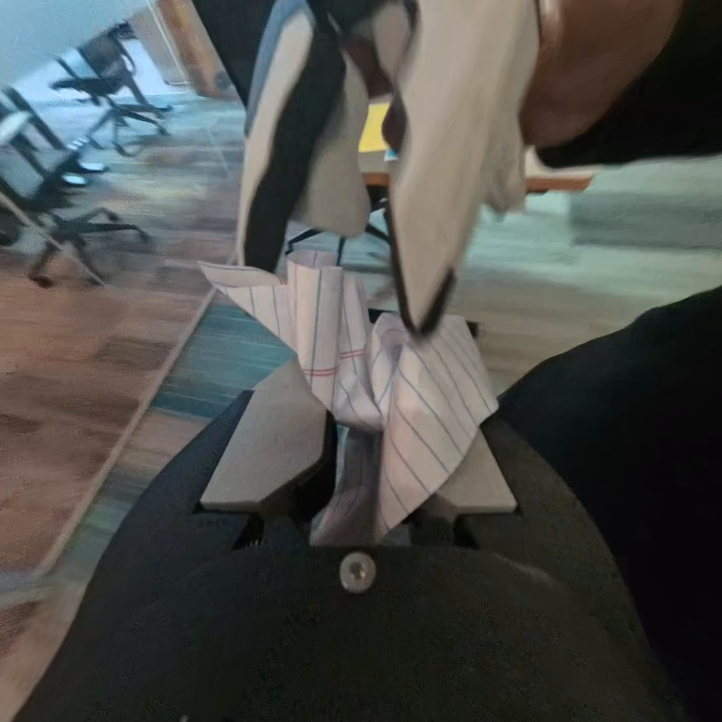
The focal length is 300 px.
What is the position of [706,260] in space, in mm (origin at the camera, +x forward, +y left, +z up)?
(1391, -1587, 462)

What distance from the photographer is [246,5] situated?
3.263 feet

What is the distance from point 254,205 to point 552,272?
5.575 ft

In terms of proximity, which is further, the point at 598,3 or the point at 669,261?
the point at 669,261

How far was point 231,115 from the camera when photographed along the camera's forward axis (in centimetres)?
271.8

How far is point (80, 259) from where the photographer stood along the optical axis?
1747 mm

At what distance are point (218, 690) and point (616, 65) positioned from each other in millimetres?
205

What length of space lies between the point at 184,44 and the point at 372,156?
3317 mm

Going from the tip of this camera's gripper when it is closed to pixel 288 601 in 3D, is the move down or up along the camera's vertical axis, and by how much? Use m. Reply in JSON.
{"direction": "down", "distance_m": 0.052}

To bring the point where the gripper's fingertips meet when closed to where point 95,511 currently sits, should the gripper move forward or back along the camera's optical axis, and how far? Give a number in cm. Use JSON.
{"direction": "forward", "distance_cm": 97.9}

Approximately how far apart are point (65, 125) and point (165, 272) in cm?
267.8

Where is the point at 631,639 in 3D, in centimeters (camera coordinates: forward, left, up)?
(4.6, -4.1, -4.2)

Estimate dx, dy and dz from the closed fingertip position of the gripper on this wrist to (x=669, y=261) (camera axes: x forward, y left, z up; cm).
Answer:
(125.8, -143.9, 45.0)

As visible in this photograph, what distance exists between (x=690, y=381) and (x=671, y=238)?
6.539 ft

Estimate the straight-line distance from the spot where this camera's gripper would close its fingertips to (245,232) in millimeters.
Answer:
70

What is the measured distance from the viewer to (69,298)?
1.737 meters

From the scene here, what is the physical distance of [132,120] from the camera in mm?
2903

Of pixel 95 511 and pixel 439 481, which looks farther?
pixel 95 511

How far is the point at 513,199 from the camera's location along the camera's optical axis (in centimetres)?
9.5

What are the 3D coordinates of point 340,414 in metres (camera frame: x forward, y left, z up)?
(0.080, 0.006, -0.014)

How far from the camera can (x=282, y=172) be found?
0.102m

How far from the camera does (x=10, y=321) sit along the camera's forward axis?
1691 millimetres

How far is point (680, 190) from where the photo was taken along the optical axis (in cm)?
162.0

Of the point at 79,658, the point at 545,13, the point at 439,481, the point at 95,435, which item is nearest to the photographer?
the point at 79,658

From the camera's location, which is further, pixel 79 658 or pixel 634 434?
pixel 634 434

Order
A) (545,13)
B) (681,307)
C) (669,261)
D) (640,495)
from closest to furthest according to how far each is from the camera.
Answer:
(545,13)
(640,495)
(681,307)
(669,261)

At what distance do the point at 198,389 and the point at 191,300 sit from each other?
567mm
